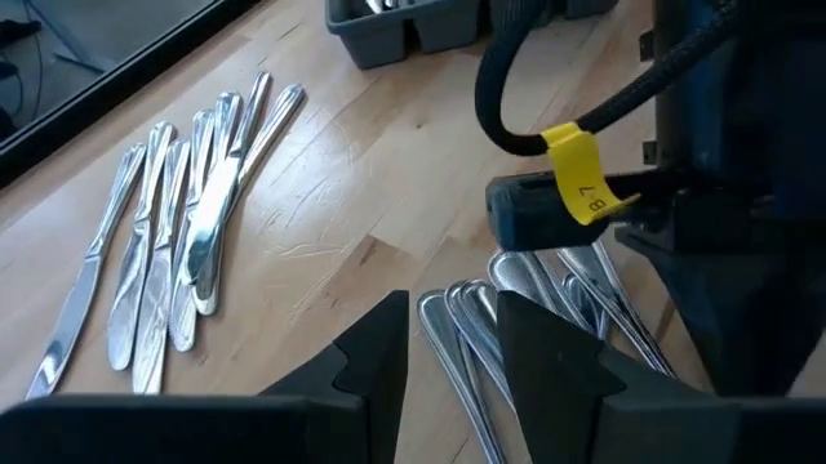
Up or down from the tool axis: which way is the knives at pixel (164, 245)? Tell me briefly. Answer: It's down.
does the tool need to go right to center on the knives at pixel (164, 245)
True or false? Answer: False
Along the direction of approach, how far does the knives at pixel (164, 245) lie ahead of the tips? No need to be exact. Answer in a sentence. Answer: The approach depth from the fingertips to the knives at pixel (164, 245) is about 15 centimetres.
